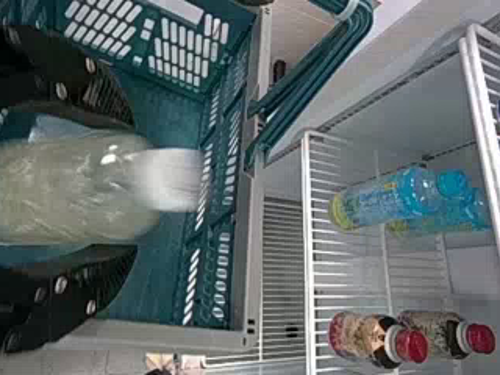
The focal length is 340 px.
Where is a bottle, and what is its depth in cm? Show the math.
Location: (371, 339)
Edge pixels: (328, 328), (427, 352)
Size in pixels = √((427 - 328)² + (352 - 328)²) = 102 px
Actual size ≈ 13.1 cm
Distance = focal length × actual size / size in pixels = 340 × 13.1 / 102 = 43.7 cm
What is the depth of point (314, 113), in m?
0.55
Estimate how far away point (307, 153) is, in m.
0.58
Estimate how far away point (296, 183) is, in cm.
91.3
